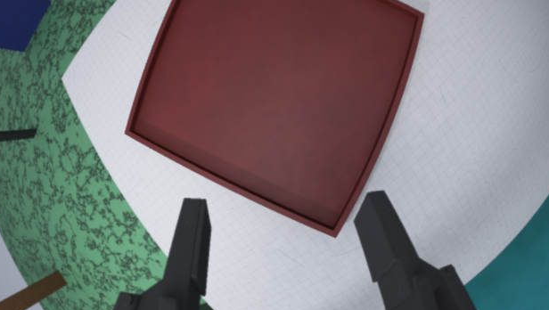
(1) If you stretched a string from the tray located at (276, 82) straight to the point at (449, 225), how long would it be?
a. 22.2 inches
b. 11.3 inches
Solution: b. 11.3 inches
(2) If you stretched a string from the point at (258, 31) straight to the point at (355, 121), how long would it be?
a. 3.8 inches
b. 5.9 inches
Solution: b. 5.9 inches
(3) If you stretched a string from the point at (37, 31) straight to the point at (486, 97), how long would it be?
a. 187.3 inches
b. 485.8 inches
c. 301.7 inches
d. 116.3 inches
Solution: d. 116.3 inches
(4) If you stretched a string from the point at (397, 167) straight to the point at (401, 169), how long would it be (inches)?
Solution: 0.2 inches
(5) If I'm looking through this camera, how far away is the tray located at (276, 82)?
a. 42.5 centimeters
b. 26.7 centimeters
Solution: b. 26.7 centimeters
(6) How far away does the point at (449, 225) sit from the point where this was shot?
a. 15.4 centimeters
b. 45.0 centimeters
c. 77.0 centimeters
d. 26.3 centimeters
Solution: d. 26.3 centimeters
